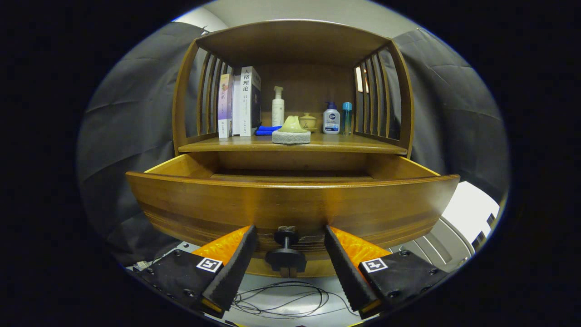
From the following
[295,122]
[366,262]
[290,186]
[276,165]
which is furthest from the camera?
[276,165]

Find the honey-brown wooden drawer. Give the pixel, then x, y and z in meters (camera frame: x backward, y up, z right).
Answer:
[290, 204], at (-0.135, -0.037, -0.003)

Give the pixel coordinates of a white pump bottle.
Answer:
(278, 106)

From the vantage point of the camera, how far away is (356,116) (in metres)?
0.548

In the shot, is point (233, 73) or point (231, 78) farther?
point (233, 73)

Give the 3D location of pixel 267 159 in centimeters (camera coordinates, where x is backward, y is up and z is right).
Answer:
(-46.0, 3.7, -8.2)

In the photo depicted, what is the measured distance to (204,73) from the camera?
28.4 centimetres

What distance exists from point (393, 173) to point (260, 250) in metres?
0.341

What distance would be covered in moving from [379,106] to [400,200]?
0.367 metres

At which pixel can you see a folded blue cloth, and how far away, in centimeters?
[267,129], 43.4 centimeters

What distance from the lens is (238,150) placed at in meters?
0.273

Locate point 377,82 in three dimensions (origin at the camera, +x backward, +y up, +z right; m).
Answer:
(-0.326, 0.308, 0.259)

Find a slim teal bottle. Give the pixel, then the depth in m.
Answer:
(347, 116), 0.496 m

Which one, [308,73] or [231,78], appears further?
[308,73]

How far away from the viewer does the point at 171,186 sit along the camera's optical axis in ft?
0.429

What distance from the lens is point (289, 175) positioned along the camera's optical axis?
435mm

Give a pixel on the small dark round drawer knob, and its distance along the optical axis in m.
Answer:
(286, 254), 0.107 m

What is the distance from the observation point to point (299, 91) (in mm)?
540

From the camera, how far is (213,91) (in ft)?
1.236

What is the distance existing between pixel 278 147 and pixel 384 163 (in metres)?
0.286

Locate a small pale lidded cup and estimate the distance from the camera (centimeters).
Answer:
(308, 121), 49.6 centimeters

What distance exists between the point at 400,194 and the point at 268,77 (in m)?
0.654

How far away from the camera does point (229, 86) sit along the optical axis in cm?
35.8
